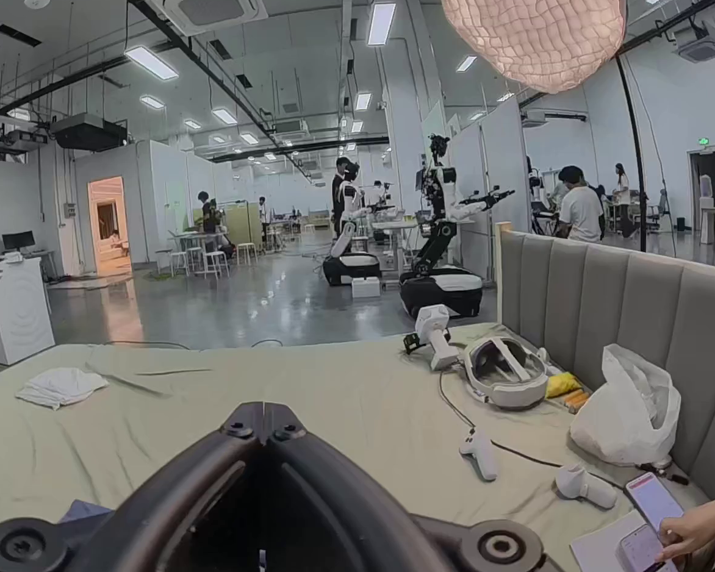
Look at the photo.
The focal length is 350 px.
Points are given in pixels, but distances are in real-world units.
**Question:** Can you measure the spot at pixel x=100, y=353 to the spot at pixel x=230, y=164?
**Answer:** 7257 mm

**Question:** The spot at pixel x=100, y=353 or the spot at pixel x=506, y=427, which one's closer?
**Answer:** the spot at pixel x=506, y=427

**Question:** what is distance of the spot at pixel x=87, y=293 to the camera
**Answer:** 4674 mm

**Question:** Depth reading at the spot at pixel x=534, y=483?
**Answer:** 538 mm

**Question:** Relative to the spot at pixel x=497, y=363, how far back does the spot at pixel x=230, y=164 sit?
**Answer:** 6409 mm

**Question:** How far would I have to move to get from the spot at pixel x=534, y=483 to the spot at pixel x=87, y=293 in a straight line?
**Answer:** 6420 mm

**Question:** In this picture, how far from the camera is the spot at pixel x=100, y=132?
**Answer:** 5273 mm

